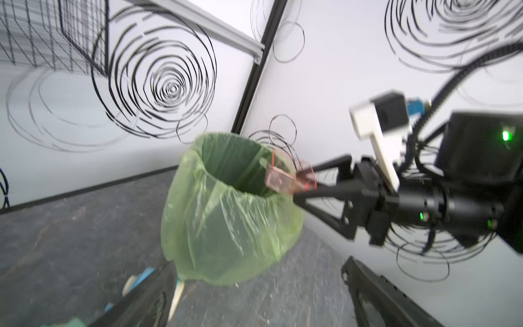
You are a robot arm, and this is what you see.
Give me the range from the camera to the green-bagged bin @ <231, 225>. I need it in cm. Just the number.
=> 24.3
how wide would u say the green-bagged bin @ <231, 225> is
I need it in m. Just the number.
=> 0.213
